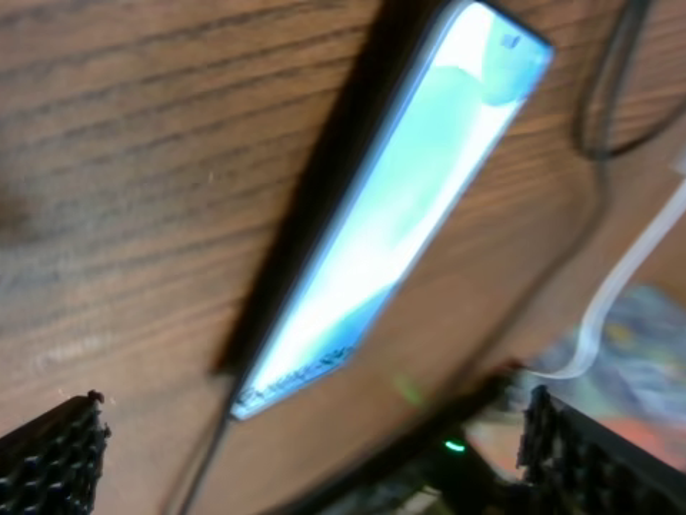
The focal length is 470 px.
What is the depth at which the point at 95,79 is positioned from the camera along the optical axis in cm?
8.0

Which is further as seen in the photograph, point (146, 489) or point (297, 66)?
point (146, 489)

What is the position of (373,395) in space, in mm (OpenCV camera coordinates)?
(21, 97, 329)

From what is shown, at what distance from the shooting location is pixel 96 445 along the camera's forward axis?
8.2 centimetres

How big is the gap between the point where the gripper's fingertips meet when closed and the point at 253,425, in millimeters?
154

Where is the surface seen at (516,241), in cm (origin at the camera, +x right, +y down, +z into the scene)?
(10.1, -1.0, 28.2)

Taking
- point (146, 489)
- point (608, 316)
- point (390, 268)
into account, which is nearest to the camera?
point (390, 268)

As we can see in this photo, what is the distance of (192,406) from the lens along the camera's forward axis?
184 millimetres

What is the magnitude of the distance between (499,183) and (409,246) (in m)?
0.062

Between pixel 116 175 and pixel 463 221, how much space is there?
16.1cm

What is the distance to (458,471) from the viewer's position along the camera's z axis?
466 millimetres

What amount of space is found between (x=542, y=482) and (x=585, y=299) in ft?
1.836

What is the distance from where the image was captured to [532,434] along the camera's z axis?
0.303 ft

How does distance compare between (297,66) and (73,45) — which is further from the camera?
(297,66)

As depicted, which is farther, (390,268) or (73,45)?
(390,268)

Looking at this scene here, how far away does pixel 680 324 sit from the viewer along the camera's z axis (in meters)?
0.831

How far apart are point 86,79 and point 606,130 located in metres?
0.248

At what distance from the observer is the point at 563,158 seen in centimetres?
23.9

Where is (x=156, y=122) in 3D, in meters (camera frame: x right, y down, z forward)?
(-0.039, -0.028, 0.093)

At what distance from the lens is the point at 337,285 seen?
16.3 centimetres

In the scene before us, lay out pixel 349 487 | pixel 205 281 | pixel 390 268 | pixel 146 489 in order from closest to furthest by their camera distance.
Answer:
pixel 205 281
pixel 390 268
pixel 146 489
pixel 349 487

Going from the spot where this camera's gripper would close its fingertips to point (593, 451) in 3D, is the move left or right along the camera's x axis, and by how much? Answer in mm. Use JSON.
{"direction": "right", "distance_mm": 49}

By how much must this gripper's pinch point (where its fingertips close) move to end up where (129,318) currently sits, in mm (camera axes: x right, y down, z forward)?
(-51, -17, 33)

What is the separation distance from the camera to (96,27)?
7.5 centimetres

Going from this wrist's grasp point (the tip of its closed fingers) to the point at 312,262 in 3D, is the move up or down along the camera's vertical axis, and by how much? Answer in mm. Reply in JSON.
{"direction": "up", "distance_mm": 32}

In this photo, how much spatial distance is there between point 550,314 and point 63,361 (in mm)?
493

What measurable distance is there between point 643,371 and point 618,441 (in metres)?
0.997
